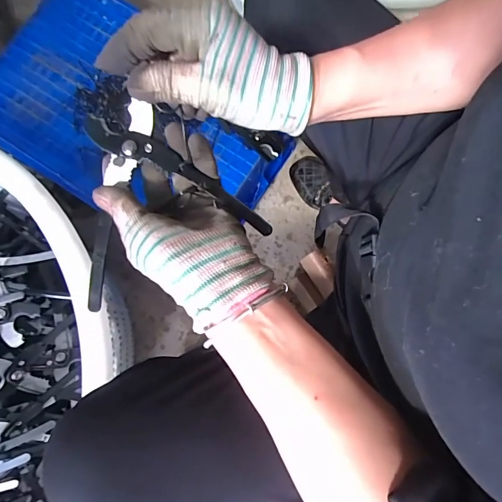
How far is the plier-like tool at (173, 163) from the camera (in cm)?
29.4
